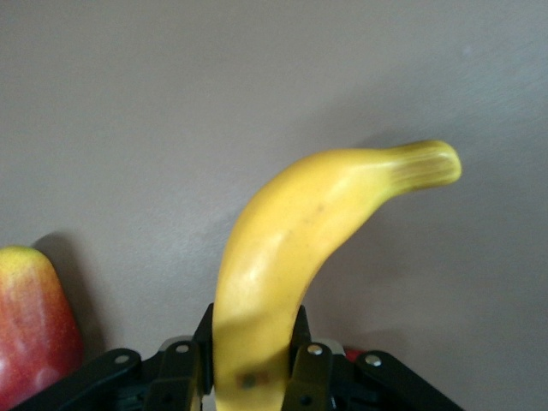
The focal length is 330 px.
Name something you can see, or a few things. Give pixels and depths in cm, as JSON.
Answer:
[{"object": "mango", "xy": [30, 330], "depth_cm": 20.0}, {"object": "banana", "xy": [291, 256], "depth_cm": 11.8}]

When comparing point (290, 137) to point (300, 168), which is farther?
point (290, 137)

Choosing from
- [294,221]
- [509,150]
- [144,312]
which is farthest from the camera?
[144,312]

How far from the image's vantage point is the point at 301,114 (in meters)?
0.211

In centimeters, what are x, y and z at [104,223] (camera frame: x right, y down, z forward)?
(-12.2, 1.0, 23.4)

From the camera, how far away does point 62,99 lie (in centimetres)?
23.3

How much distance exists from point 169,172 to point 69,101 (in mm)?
90

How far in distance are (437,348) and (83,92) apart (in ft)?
0.960

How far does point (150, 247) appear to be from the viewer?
0.230 meters

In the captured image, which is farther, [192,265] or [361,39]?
[192,265]

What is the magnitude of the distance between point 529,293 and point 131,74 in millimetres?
292

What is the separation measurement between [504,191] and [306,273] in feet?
0.496

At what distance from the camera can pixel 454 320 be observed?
0.680ft

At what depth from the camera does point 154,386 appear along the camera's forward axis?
90mm

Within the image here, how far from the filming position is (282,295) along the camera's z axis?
11.9 cm

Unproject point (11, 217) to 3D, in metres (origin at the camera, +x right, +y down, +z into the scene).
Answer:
(-0.197, 0.006, 0.244)

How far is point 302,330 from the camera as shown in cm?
13.6

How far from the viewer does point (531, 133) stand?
0.194m
